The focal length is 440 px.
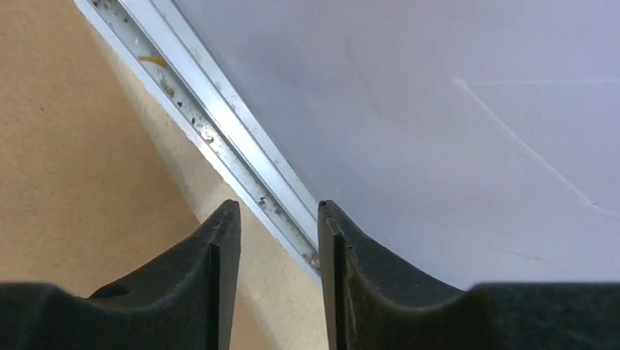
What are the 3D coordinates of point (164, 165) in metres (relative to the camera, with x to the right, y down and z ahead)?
(-0.055, -0.004, 0.161)

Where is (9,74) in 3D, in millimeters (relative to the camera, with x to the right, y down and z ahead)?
(-91, -30, 124)

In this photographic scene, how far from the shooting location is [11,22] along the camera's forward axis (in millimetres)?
123

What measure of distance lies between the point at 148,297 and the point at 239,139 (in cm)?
12.5

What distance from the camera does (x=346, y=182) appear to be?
0.640 feet

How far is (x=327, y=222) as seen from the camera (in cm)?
12.0

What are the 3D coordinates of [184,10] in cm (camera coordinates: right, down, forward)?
(-4.7, -6.2, 16.0)

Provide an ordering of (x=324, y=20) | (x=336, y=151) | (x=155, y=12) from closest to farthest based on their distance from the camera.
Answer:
(x=324, y=20)
(x=155, y=12)
(x=336, y=151)

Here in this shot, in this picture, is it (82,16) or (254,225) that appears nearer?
(82,16)

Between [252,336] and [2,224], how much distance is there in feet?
0.381

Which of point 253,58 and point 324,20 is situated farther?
point 253,58

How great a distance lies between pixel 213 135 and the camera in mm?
182

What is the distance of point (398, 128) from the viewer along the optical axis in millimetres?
149

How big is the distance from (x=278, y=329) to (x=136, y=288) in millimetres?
149

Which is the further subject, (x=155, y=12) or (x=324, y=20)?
(x=155, y=12)

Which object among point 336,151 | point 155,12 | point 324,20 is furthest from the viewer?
point 336,151

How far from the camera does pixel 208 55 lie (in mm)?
172

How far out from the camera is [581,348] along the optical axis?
33 millimetres

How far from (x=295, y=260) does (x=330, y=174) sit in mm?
48

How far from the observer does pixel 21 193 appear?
0.431 ft

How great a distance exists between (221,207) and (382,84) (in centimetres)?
6.3

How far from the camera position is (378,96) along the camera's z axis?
14.2 cm

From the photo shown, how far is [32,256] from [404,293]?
4.84 inches
